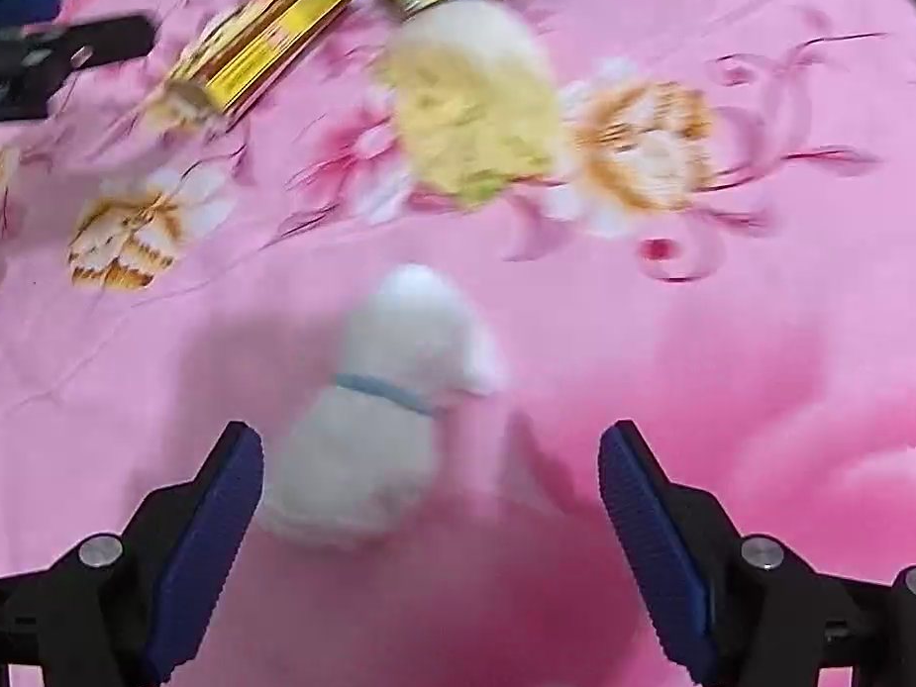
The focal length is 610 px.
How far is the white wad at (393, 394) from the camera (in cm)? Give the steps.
Physical size: about 8.2 cm
Endpoints: (307, 543), (456, 288)
Apparent size = sqrt((456 - 307)^2 + (543 - 288)^2) = 295 px
Depth = focal length * physical size / apparent size = 610 * 8.2 / 295 = 17.0 cm
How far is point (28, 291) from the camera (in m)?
0.265
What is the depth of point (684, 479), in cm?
15.6
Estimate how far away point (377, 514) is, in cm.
14.5
